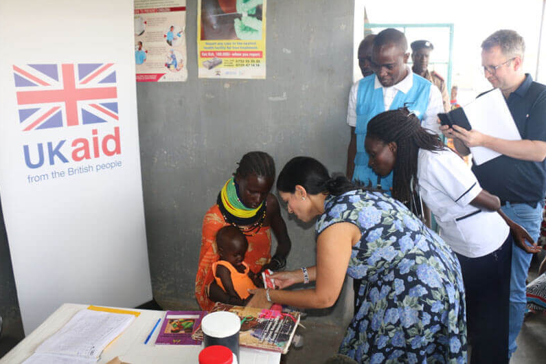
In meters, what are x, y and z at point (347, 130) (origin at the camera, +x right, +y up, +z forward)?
(0.48, 0.33, 2.89)

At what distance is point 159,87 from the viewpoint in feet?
10.5

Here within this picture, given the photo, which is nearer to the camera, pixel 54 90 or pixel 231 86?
pixel 54 90

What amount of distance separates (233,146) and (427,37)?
88.0 inches

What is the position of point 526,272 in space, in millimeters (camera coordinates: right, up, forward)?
(1438, -513, 2558)

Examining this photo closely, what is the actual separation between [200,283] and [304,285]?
1.01 meters

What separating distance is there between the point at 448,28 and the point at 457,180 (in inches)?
99.7

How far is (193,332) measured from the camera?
1.59 metres

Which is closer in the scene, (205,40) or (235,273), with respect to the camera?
(235,273)

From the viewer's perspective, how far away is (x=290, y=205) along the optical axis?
1.86m

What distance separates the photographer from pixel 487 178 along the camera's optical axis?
2.60 metres

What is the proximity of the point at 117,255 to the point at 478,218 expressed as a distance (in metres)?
2.21

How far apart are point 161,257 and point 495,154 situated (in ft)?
8.03

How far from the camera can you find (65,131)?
2561mm

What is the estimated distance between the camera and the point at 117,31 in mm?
2760

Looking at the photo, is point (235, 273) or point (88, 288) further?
point (88, 288)

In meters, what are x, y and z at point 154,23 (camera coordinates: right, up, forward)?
(-0.82, 1.09, 3.11)

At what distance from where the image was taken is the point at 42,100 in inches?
95.5

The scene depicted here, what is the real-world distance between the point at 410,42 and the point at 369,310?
3067mm

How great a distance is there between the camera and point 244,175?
2332 mm

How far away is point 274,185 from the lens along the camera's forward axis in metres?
3.05
